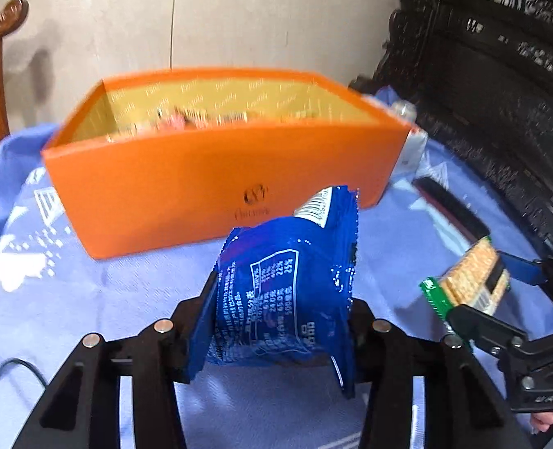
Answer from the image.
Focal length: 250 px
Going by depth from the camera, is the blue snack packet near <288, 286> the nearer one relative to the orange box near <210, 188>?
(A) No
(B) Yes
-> B
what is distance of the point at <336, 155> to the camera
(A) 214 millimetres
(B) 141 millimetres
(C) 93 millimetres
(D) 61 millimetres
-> A
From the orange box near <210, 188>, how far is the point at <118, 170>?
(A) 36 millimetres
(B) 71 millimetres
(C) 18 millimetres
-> B
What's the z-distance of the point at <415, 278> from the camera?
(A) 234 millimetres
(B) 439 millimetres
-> A
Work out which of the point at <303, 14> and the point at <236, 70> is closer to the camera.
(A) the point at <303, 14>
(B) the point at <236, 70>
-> B
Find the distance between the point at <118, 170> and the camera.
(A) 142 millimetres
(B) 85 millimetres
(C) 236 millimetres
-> A
